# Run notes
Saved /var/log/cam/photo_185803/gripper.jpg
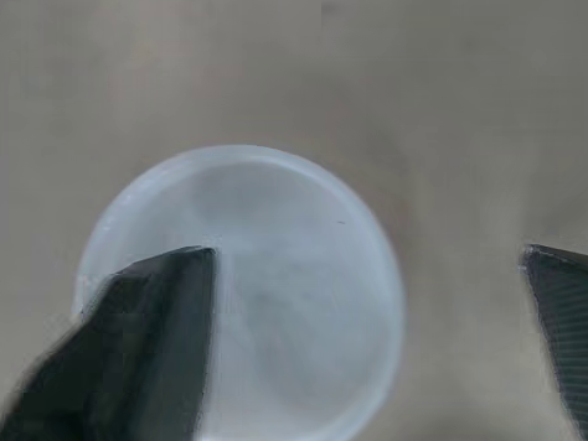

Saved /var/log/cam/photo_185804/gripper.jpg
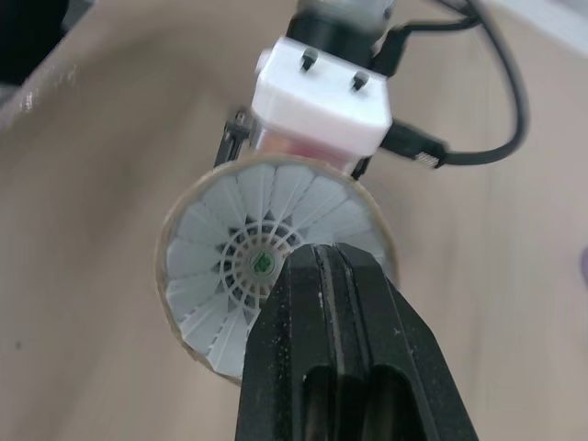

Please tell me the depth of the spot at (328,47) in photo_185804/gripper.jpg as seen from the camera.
16.5 cm
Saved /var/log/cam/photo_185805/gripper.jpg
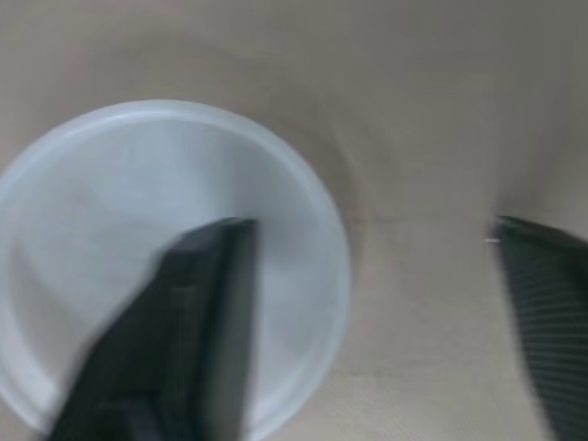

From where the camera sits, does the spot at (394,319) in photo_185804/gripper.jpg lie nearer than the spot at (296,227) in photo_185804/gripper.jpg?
yep
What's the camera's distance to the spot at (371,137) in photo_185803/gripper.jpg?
10.1 cm
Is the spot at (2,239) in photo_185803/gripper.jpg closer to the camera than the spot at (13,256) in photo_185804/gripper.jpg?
yep
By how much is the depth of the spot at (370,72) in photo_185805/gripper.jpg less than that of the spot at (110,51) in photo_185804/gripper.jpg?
17.1 cm
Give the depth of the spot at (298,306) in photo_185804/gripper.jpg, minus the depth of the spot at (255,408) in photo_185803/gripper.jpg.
-3.9 cm
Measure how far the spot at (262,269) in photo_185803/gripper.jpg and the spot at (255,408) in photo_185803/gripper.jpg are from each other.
2.9 cm
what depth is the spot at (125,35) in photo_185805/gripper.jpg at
9.2 cm
